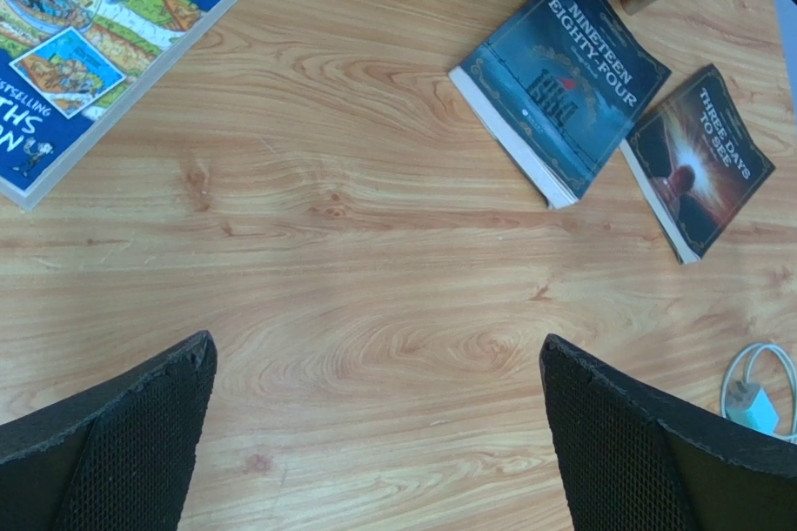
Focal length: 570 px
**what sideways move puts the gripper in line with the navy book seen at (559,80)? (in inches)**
6.0 inches to the right.

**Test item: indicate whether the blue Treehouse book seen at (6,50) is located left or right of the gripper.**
Left.

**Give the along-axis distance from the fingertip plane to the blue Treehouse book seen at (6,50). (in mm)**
180 millimeters.

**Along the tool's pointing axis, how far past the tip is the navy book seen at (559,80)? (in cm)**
35.7 centimeters.

